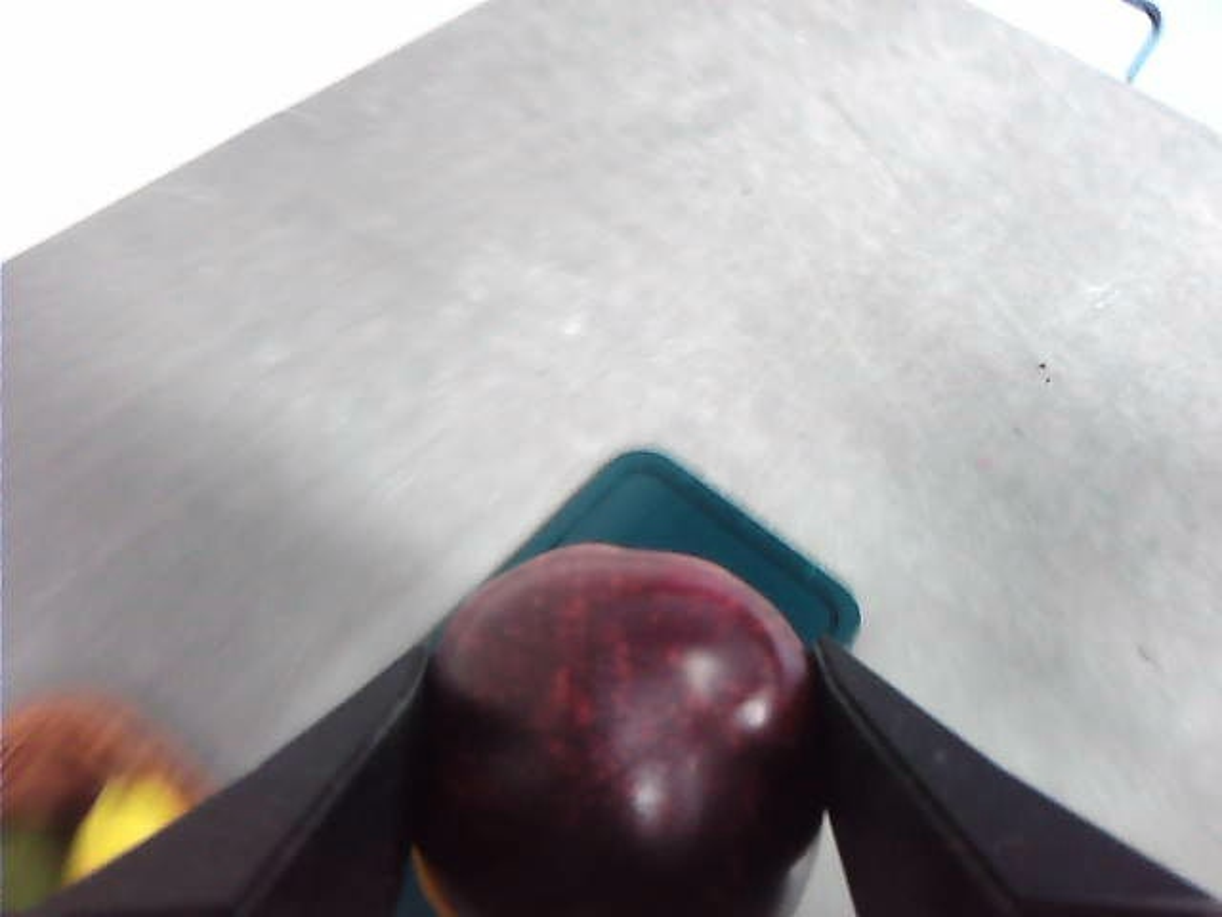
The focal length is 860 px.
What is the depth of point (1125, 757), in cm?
44.4
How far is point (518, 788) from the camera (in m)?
0.096
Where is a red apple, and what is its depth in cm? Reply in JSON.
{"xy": [617, 753], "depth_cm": 9.4}
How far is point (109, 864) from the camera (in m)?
0.073
